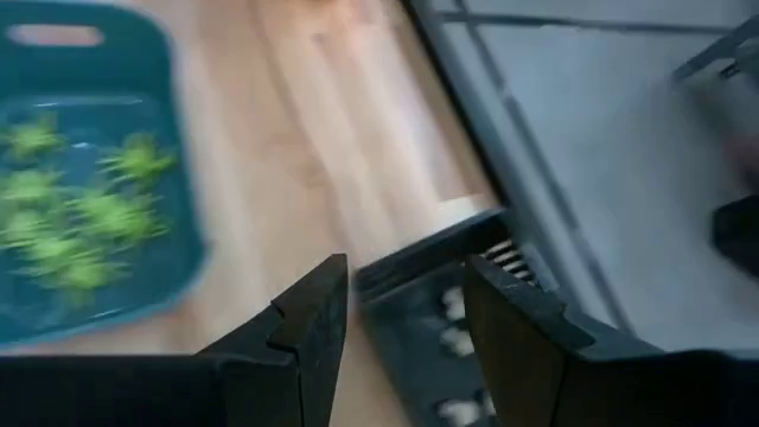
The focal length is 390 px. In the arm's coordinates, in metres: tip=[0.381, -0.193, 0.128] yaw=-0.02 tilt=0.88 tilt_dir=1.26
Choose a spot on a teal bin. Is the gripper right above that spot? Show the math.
Teal bin: at (99, 84)
Where the gripper would land: (323, 341)
Error right in the image: about -0.142 m
Error up in the image: about 0.128 m
Image right, in the arm's axes = (cos(yaw), sin(yaw)) = (cos(-0.02), sin(-0.02)) = (1.000, -0.020)
Image up, in the arm's axes = (-sin(yaw), cos(yaw)) = (0.020, 1.000)
Move = error right * image right + error up * image up = -0.142 * (1.000, -0.020) + 0.128 * (0.020, 1.000) = (-0.139, 0.131) m
New position = tip + move = (0.381, -0.193) + (-0.139, 0.131) = (0.242, -0.062) m
Length of the move = sqrt((-0.139)^2 + 0.131^2) = 0.191 m
Lined up (within 0.02 m)? 0.191 >= 0.02, so no
